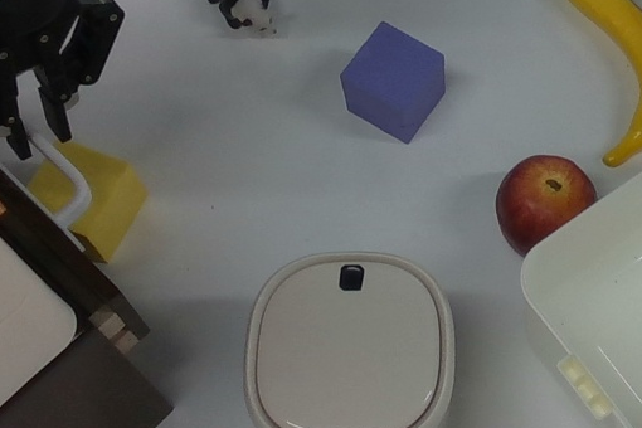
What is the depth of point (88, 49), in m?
0.712
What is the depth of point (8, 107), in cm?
69.7
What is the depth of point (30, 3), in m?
0.623
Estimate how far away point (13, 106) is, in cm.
69.9
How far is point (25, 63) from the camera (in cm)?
68.4
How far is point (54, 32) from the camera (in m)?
0.681
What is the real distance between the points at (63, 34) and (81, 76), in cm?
3.9
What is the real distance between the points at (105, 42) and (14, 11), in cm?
9.8
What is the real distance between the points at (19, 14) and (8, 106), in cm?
9.6
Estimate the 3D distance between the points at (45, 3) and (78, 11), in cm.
5.6
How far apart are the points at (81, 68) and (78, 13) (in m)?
0.046
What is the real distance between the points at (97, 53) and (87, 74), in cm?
1.7
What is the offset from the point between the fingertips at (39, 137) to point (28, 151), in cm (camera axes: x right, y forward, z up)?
-0.1, -1.5, -0.9
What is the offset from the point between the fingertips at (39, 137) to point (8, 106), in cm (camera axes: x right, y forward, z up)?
0.1, -5.3, 1.9
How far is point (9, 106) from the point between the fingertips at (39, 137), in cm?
5.7
